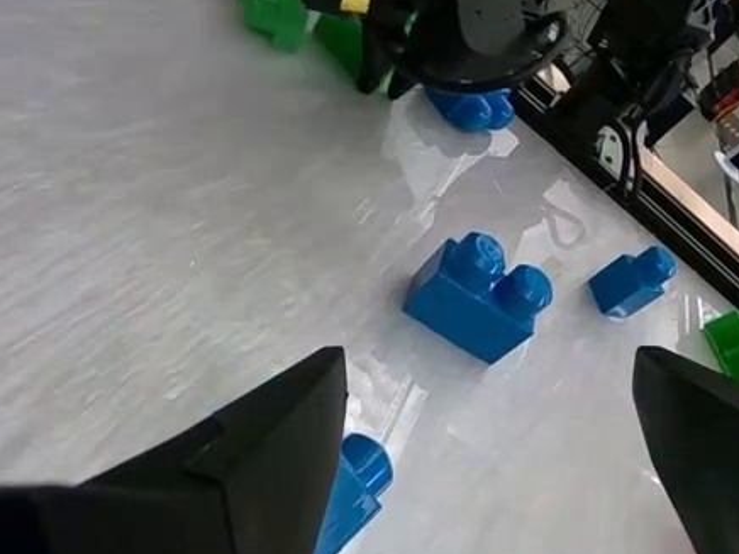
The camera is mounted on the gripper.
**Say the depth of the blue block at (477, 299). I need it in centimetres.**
28.1 cm

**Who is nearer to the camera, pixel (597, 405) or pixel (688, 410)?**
pixel (688, 410)

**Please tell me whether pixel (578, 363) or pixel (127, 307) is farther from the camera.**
pixel (578, 363)

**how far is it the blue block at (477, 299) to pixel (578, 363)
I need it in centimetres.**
12.2 cm

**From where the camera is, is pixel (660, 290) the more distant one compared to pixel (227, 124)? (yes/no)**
yes

